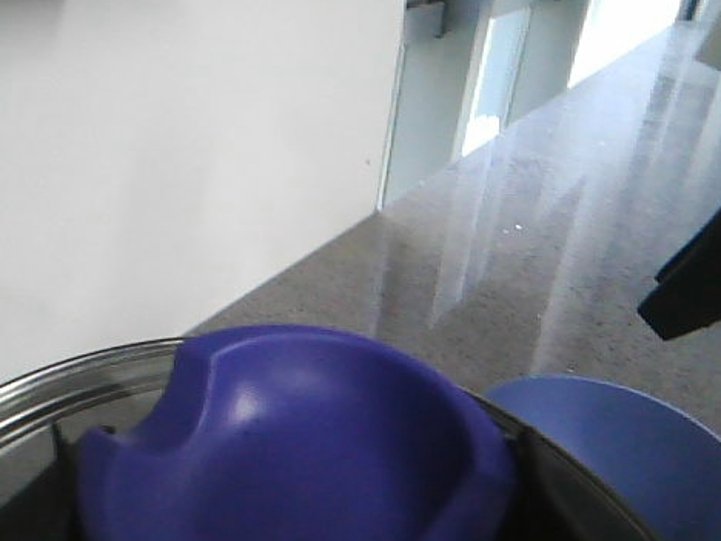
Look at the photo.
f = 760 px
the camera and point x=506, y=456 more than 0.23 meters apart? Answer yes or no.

No.

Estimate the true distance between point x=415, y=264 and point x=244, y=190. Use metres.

approx 0.200 meters

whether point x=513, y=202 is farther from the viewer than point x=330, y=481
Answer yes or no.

Yes.

